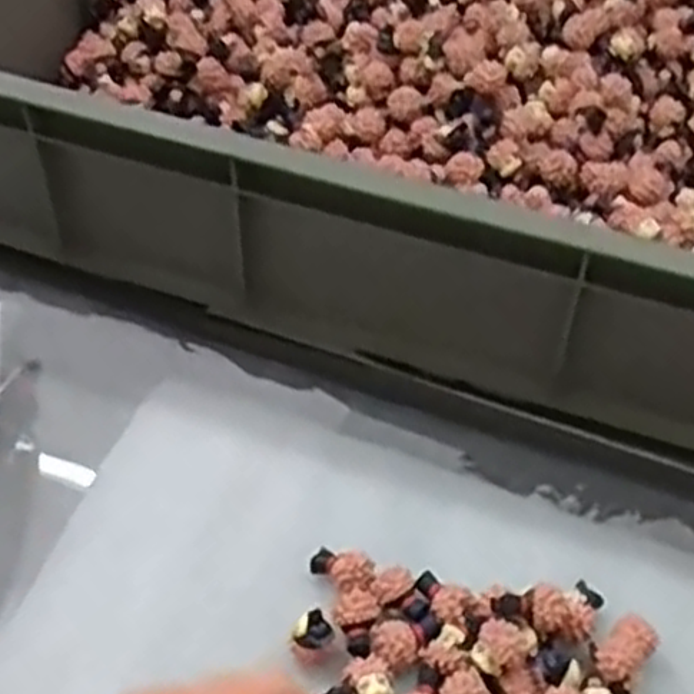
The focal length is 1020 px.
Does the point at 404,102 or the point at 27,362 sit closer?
the point at 27,362

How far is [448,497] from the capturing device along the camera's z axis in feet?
1.658

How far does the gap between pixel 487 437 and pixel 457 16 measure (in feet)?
1.048

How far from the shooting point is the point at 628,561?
488 millimetres

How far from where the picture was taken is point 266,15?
68.7 cm

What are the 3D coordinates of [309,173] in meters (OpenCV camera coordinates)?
(-0.017, -0.081, 0.487)

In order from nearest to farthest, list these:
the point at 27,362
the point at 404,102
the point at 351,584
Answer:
the point at 351,584, the point at 27,362, the point at 404,102

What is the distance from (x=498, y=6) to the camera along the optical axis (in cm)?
67.2

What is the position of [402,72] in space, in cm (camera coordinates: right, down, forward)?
(3.7, -17.6, 66.9)

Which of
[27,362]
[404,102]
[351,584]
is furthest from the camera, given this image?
[404,102]

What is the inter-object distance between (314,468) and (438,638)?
11.8cm

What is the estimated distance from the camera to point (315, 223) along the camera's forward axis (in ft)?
1.888

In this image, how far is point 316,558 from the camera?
1.540 ft

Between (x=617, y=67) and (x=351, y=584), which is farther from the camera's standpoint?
(x=617, y=67)

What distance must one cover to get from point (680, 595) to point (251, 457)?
0.718 ft

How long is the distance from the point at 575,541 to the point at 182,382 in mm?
224

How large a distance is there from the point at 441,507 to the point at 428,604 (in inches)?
2.54

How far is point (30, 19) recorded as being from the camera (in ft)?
2.179

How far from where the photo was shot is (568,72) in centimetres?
65.3

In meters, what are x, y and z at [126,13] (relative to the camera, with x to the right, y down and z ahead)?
(-0.143, -0.217, 0.684)

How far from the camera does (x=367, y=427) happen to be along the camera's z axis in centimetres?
54.7

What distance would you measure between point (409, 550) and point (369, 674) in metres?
0.074
